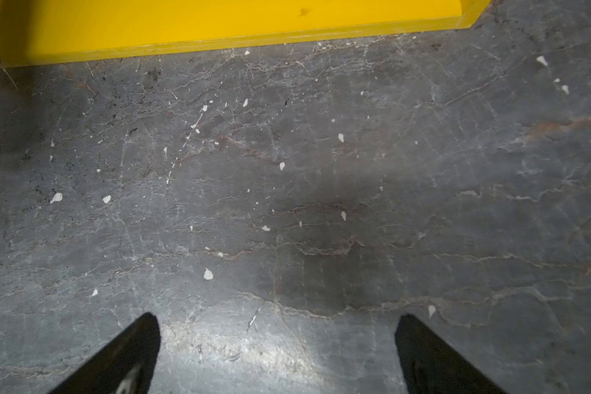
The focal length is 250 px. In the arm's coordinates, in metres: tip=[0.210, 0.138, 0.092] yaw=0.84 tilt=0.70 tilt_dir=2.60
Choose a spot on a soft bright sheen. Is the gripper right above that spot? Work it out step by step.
Soft bright sheen: at (267, 352)
Spot straight below the gripper: (301, 288)
Offset right in the picture ≈ -0.025 m
Offset up in the picture ≈ -0.041 m
Picture right, in the arm's axes = (cos(yaw), sin(yaw)) = (cos(0.84), sin(0.84)) = (0.667, 0.745)
Picture up, in the arm's axes = (-sin(yaw), cos(yaw)) = (-0.745, 0.667)
Move = offset right × picture right + offset up × picture up = -0.025 × (0.667, 0.745) + (-0.041) × (-0.745, 0.667) = (0.014, -0.046) m
New position = tip + move = (0.210, 0.138) + (0.014, -0.046) = (0.224, 0.092) m
Distance to move = √(0.014² + (-0.046)²) = 0.048 m
Lined up (within 0.02 m)? 0.048 ≥ 0.02, so no
